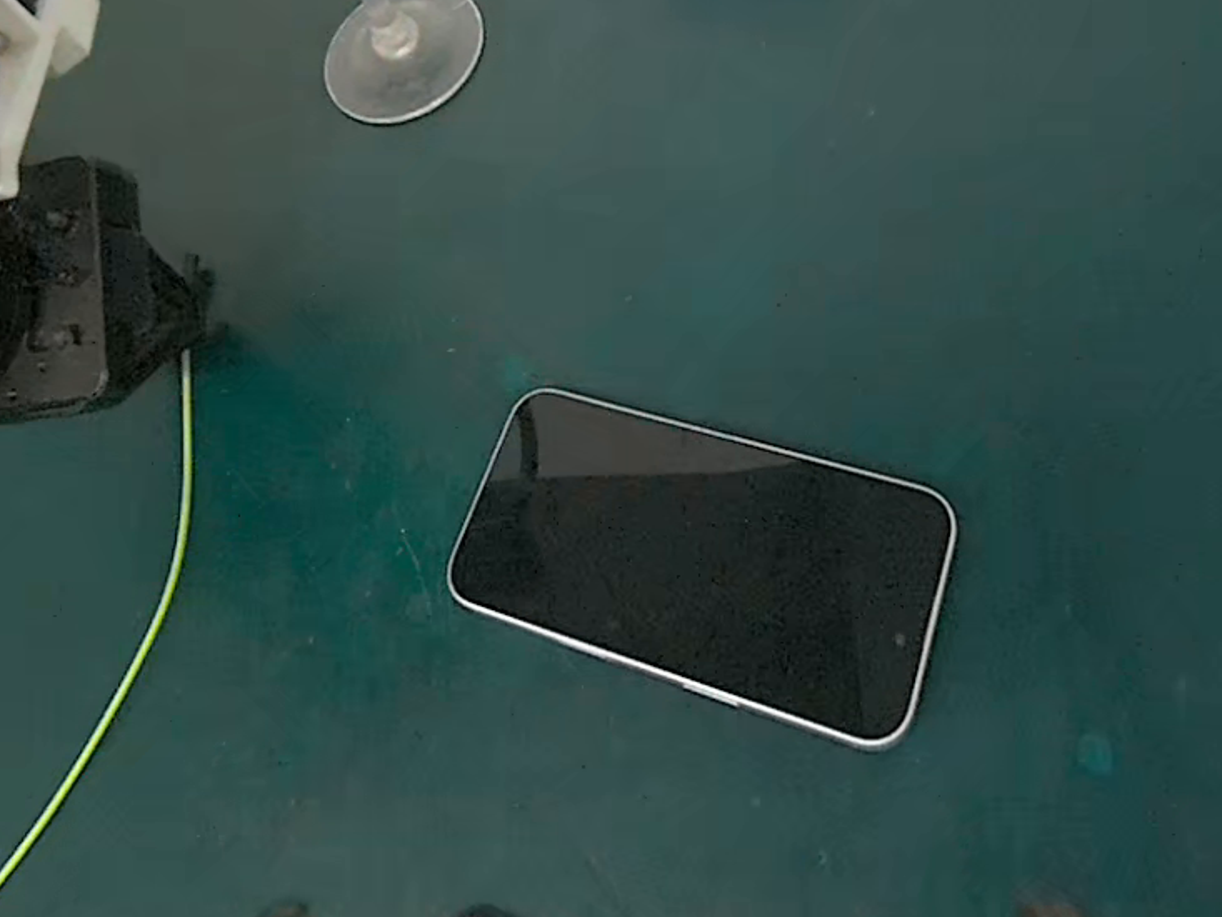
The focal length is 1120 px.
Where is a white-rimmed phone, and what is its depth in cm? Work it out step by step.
Location: (739, 567)
Edges: (482, 482), (932, 629)
Span in pixels = sqrt((932 - 482)^2 + (629 - 482)^2) = 473 px
Actual span ≈ 14.6 cm
Distance = focal length * actual span / span in pixels = 1120 * 14.6 / 473 = 34.6 cm
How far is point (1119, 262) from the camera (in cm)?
36.0
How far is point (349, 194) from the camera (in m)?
0.442
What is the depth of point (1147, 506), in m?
0.323
